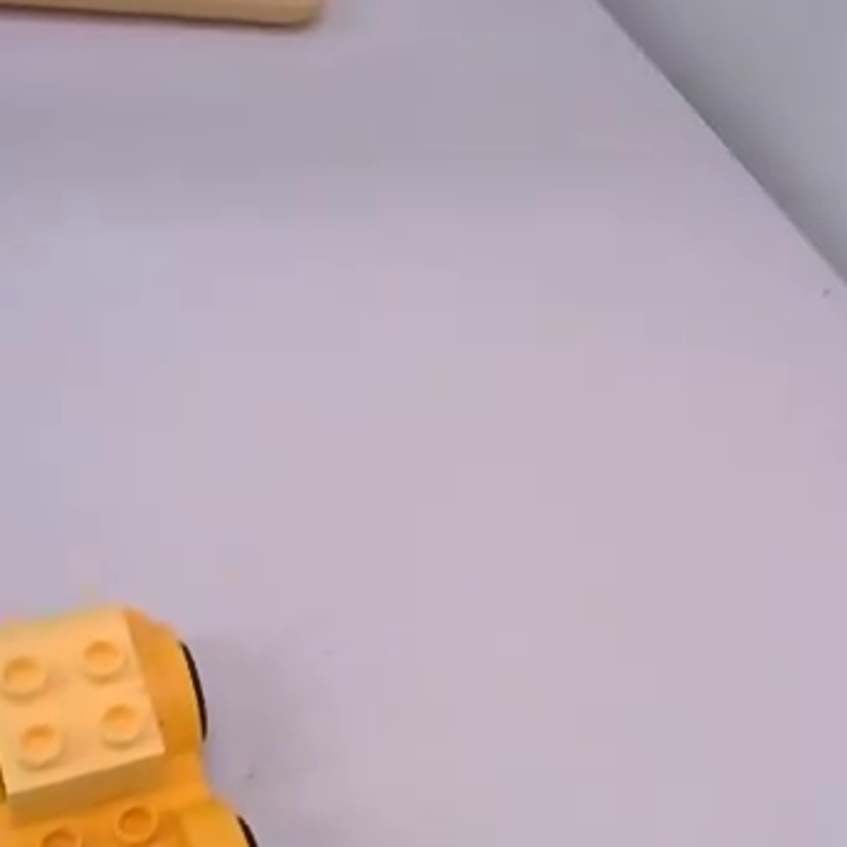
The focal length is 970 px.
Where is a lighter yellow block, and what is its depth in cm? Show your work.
Position in the image: (72, 707)
Opposite edges: (52, 621), (93, 806)
Size in the image = √((93 - 52)² + (806 - 621)²) = 189 px
True size ≈ 4.2 cm
Depth = focal length · true size / size in the image = 970 · 4.2 / 189 = 21.6 cm
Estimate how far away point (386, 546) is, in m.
0.30
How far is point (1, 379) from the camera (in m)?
0.29
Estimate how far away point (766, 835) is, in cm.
29.2
